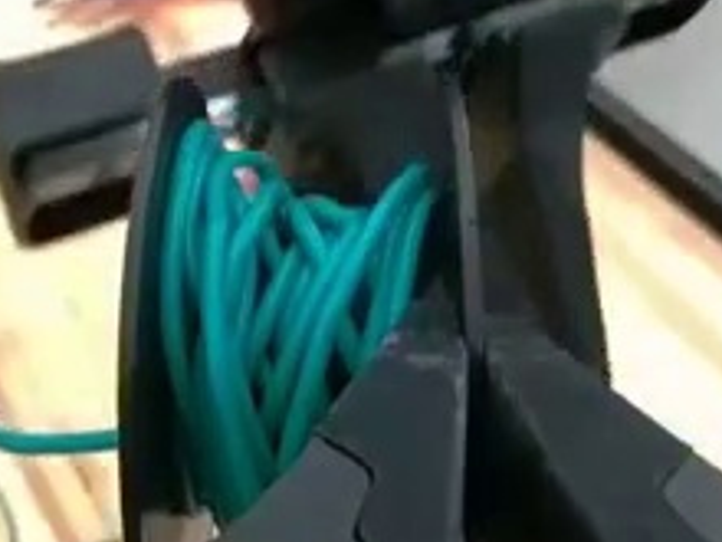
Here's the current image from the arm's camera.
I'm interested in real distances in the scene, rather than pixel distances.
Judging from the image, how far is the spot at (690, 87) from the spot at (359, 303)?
2268 millimetres.
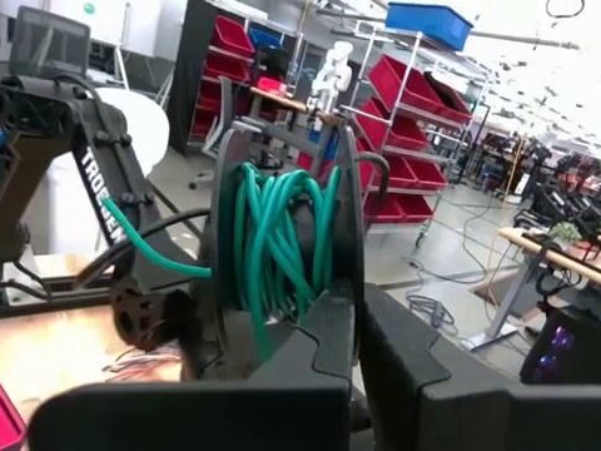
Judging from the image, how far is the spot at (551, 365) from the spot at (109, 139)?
2494 millimetres.
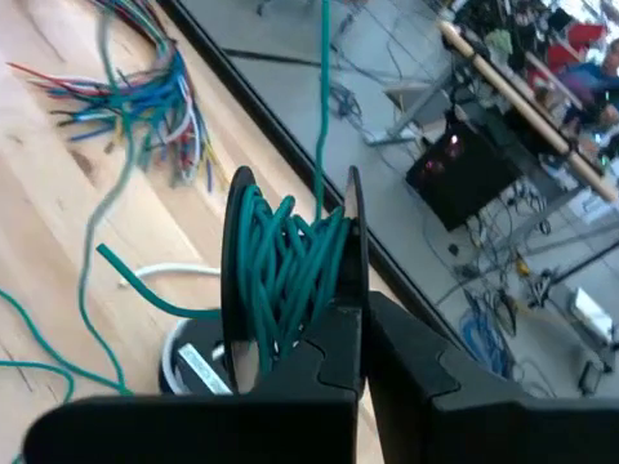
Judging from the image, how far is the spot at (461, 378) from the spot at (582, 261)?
2989 millimetres.
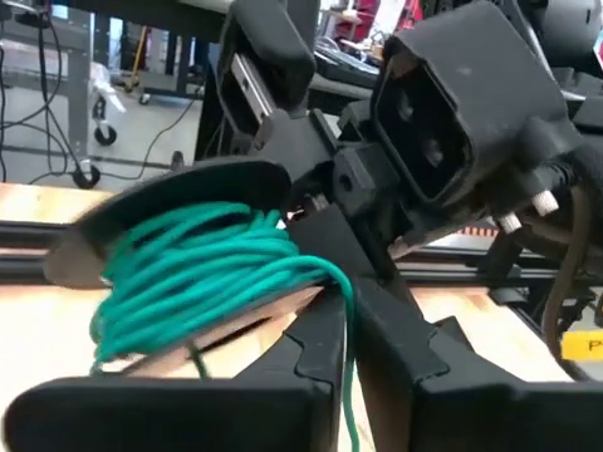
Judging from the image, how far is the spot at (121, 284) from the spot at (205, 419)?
67 millimetres.
